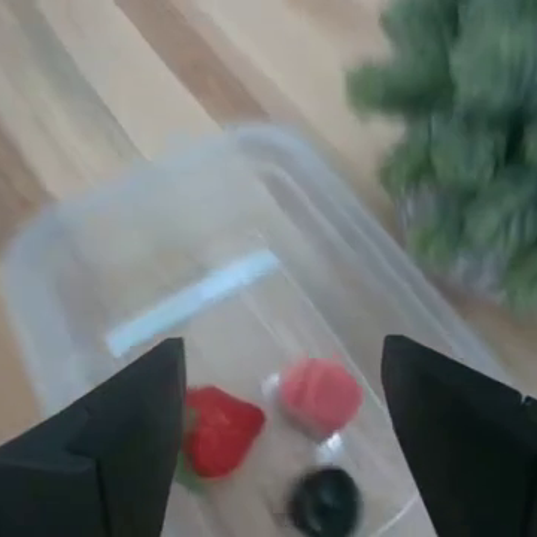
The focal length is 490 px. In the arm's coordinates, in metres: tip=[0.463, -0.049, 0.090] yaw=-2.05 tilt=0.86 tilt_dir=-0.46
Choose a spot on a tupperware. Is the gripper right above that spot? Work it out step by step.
Tupperware: pixel (208, 255)
Where the gripper would land: (272, 431)
Error right in the image ≈ -0.028 m
Error up in the image ≈ 0.080 m
Image right, in the arm's axes = (cos(yaw), sin(yaw)) = (cos(-2.05), sin(-2.05)) = (-0.461, -0.887)
Image up, in the arm's axes = (-sin(yaw), cos(yaw)) = (0.887, -0.461)
Move = error right × image right + error up × image up = -0.028 × (-0.461, -0.887) + 0.080 × (0.887, -0.461) = (0.084, -0.012) m
Goal = tip + move = (0.463, -0.049) + (0.084, -0.012) = (0.547, -0.061) m
Length of the move = √(0.084² + (-0.012)²) = 0.085 m
Lined up (within 0.02 m)? 0.085 ≥ 0.02, so no
